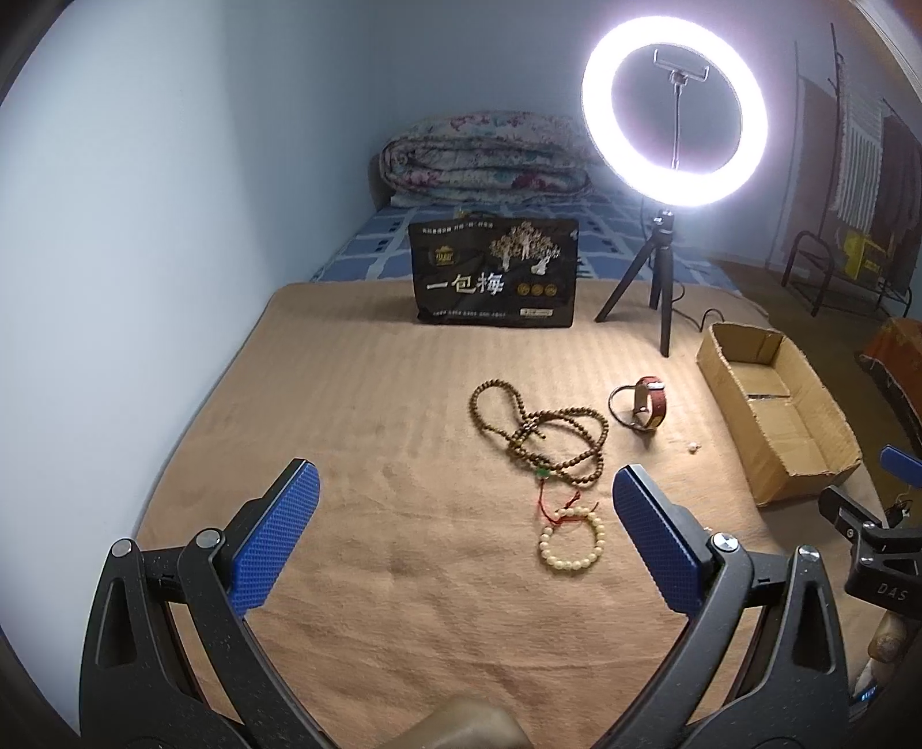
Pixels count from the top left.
- Guess the length of the black snack bag near (478, 269). Measure in cm. Tell me briefly.
- Around 23.1 centimetres, longest side.
- Let me know the depth of the black snack bag near (478, 269). Measure in cm. Answer in a sentence.
- That's 49.3 centimetres.
- What's the camera depth reading for the cardboard box near (750, 367) in cm? Answer in a sentence.
- I'd estimate 40.9 centimetres.
